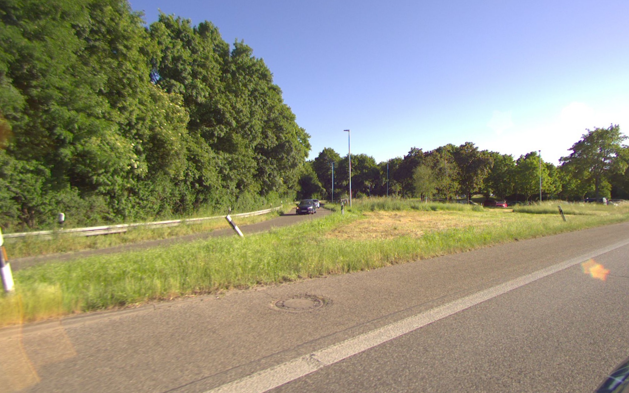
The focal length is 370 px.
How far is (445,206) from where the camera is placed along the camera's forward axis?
39063 millimetres

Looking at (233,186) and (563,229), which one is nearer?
(563,229)

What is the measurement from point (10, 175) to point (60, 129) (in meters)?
2.27

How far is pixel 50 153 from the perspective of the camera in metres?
14.1

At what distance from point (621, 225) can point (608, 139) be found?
48.2m

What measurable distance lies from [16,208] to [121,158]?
397 cm

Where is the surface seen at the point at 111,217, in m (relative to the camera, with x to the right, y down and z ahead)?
(-9.57, 0.97, 17.60)

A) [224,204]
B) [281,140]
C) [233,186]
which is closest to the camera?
[224,204]

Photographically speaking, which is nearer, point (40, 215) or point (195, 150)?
point (40, 215)

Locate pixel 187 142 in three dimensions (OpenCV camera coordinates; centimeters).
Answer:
(-792, -326, 2318)

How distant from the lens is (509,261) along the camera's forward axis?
8.56 meters

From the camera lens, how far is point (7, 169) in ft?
42.0

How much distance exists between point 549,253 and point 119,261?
10.2m

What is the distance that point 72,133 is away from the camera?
1520 centimetres

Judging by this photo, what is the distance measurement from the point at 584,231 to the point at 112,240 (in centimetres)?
1974

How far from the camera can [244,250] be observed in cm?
708

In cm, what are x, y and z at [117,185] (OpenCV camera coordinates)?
(-932, -50, 1766)

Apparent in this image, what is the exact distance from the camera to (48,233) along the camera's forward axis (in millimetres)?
12506

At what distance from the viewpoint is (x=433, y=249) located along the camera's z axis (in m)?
9.57

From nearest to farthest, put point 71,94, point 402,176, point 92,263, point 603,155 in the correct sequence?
1. point 92,263
2. point 71,94
3. point 603,155
4. point 402,176

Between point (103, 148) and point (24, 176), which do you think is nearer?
point (24, 176)

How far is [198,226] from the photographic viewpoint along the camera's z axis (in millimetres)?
19985

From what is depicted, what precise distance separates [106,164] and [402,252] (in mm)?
12317
